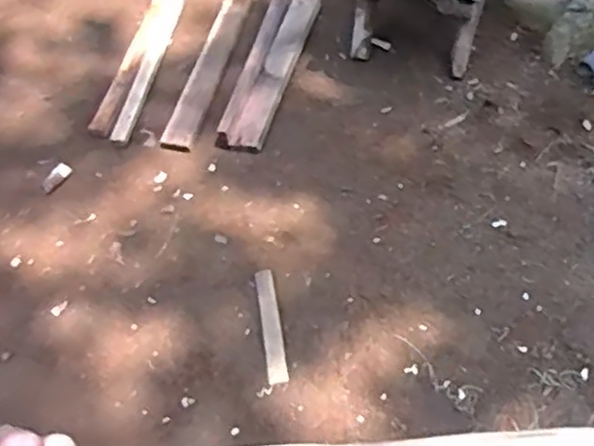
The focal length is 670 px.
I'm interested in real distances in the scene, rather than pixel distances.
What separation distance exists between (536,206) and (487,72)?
569mm

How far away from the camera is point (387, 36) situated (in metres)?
2.233

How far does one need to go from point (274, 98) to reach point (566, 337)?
1.147 m

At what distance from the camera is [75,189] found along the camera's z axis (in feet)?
6.881

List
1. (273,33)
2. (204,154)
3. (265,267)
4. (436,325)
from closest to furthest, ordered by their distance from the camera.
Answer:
(436,325) → (265,267) → (204,154) → (273,33)

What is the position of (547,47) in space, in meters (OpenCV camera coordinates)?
(0.832, -0.583, 2.152)

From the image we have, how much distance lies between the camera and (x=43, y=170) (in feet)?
7.020

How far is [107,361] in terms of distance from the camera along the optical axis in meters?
1.752

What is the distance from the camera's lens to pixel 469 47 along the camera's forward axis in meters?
2.148

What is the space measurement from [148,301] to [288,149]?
625 mm

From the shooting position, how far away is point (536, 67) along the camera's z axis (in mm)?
2171

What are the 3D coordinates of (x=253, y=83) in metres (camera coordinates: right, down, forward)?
(-0.135, -0.449, 2.169)

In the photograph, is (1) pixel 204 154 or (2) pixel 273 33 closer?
(1) pixel 204 154

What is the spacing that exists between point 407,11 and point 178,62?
2.603 ft

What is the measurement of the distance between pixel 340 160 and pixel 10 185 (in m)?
1.002

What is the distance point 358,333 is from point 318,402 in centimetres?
20.6

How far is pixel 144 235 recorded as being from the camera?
1.952 m

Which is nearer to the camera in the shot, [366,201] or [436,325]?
[436,325]

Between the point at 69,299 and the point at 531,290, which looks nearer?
the point at 531,290

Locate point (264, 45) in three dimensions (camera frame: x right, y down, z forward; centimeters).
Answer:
(-10.7, -59.8, 227.4)

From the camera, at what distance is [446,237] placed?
5.929 feet

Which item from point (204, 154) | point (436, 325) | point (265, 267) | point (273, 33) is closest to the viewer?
point (436, 325)

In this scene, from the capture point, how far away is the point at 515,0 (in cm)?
231.5
